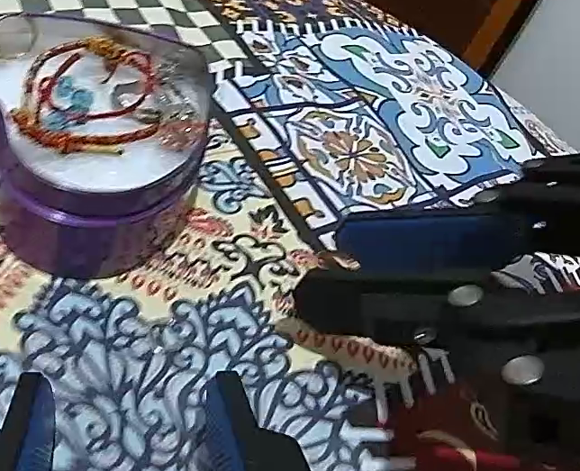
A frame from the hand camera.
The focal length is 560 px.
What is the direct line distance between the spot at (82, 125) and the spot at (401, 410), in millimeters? approx. 129 millimeters
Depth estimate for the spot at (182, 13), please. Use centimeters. approx. 27.3 centimeters
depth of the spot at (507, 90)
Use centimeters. approx. 121.2 centimeters
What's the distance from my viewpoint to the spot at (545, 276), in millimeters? approx. 210 millimeters
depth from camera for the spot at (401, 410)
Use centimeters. approx. 14.9 centimeters
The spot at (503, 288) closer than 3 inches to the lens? no
